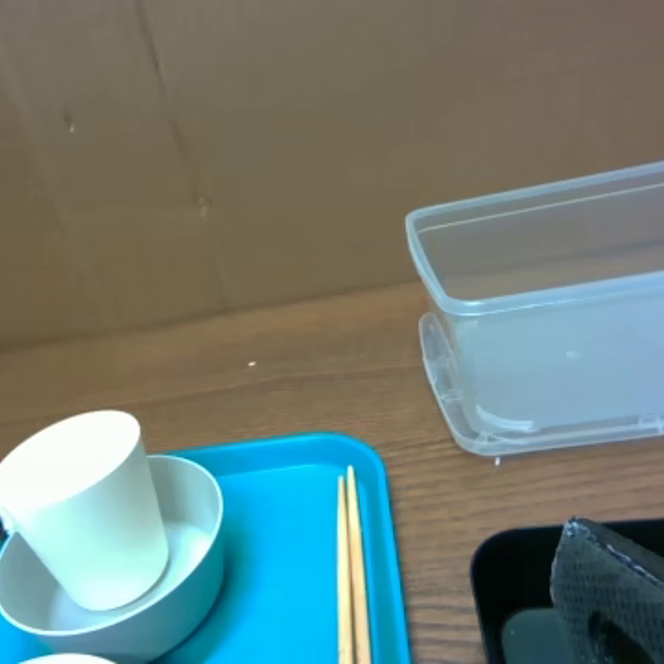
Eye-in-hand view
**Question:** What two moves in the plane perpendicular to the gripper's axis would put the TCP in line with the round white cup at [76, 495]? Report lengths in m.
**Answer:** Left: 0.087 m, down: 0.111 m

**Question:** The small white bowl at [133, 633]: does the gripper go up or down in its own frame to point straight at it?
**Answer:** Down

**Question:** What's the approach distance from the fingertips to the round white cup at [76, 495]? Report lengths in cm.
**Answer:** Approx. 14.4 cm

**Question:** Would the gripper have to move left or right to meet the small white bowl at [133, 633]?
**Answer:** Left

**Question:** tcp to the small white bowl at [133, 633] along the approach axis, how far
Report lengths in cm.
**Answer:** Approx. 11.5 cm

